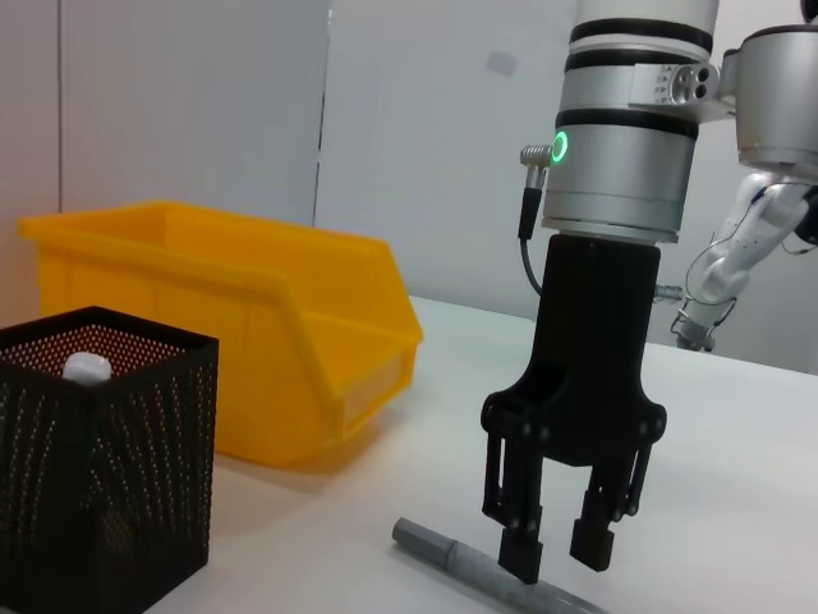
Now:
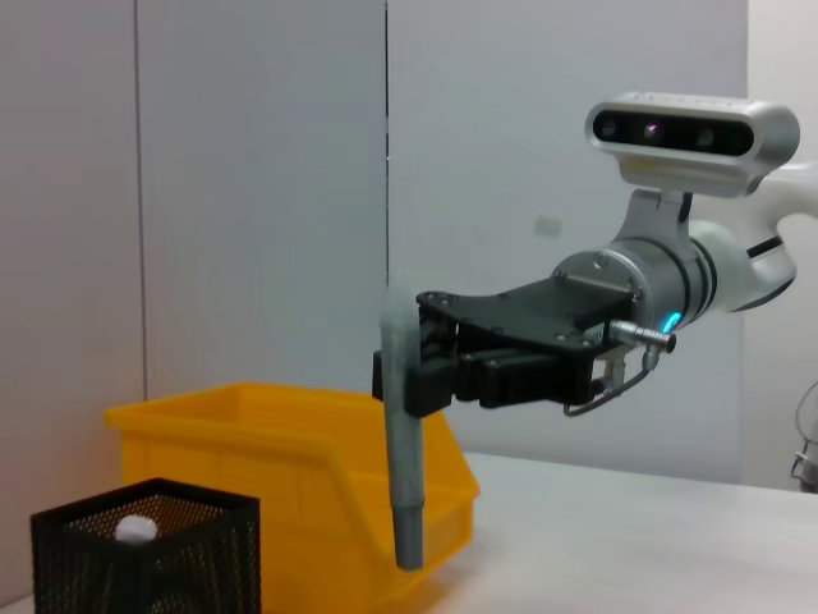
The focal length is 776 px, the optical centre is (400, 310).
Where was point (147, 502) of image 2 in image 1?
[83, 332]
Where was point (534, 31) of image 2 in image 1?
out of view
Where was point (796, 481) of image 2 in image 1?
[675, 336]
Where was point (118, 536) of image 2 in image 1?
[66, 374]
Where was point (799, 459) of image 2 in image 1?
[680, 316]
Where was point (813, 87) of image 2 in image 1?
out of view
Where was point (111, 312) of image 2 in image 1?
[22, 107]
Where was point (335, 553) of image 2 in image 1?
[281, 393]
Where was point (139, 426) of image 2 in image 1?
[61, 242]
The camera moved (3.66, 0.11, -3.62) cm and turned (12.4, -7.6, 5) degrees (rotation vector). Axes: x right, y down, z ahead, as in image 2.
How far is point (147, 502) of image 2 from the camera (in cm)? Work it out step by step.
Match in image 1: (83, 332)
Lens distortion: small
With the camera's turn undone = (83, 332) rotated by (-12.4, 7.6, -5) degrees = (200, 522)
Disparity in x = 200 - 147 = 53 px
Pixels from centre = 200 - 400 = -200 px
Depth = (focal length × move right - pixels from centre × move ahead) / disparity = (776 × 3.66 - (-200) × (-3.62)) / 53 = (2840.16 - 724) / 53 = 2116.16 / 53 = 39.9 cm
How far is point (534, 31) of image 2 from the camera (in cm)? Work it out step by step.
Match in image 1: out of view, so can't triangulate
Estimated depth ≈ 87.7 cm
